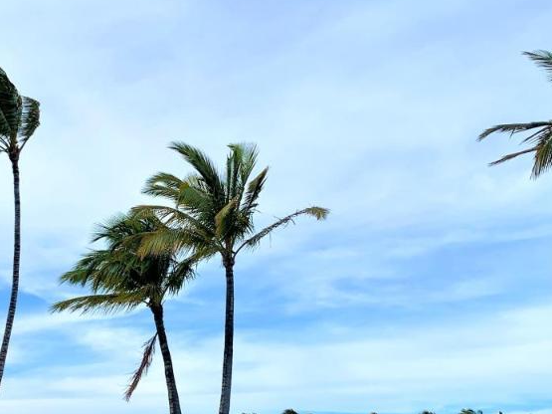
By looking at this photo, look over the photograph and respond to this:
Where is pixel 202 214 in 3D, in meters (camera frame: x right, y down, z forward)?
(-2.07, 0.23, 22.55)

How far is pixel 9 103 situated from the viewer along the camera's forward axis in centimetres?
3069

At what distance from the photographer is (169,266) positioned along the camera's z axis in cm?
2499

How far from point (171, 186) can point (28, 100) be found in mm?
11339

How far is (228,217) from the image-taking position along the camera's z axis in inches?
864

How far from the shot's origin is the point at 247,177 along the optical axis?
22.8m

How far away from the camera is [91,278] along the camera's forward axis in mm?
26096

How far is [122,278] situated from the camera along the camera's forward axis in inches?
973

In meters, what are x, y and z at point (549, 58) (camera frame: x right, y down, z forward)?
(5.94, -3.20, 18.75)

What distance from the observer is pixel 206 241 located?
2222cm

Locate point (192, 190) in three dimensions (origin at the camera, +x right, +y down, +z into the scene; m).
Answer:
(-2.30, -0.43, 22.17)

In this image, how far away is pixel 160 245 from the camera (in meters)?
21.5

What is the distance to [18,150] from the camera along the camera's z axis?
31194 mm

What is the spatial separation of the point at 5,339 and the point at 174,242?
12.3 meters

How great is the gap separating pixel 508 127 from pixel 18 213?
20.0 metres
